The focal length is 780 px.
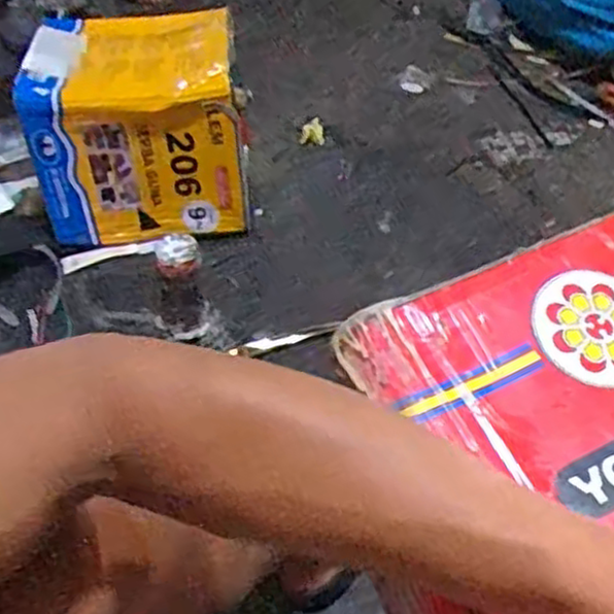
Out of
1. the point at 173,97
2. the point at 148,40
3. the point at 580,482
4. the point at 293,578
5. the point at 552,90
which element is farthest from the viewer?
the point at 552,90

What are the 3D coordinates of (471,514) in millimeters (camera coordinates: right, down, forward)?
(60, 75, 282)

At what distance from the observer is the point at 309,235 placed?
105.8 cm

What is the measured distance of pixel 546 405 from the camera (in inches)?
14.48

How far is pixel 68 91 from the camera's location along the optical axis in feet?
2.948

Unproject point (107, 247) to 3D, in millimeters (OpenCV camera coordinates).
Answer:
(-260, -78, 1026)

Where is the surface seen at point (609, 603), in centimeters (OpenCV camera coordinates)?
(10.2, 10.0, 26.2)

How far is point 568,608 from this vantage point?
26.7cm

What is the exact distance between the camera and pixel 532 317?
0.387 meters

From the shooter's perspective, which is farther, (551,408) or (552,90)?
(552,90)

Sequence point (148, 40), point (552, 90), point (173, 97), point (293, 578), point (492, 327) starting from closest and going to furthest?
point (492, 327)
point (293, 578)
point (173, 97)
point (148, 40)
point (552, 90)

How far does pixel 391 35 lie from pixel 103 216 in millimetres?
662

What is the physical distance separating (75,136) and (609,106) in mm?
826

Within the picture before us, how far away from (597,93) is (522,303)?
0.985 meters

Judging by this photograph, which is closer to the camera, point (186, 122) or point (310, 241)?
point (186, 122)

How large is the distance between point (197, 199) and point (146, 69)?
173 mm

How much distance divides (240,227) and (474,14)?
70.3 cm

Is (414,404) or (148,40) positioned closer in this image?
(414,404)

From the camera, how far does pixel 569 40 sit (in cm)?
124.7

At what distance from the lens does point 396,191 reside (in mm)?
1102

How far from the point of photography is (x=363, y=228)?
1082mm

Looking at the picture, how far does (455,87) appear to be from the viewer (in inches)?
52.12

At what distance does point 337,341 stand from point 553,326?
0.108m
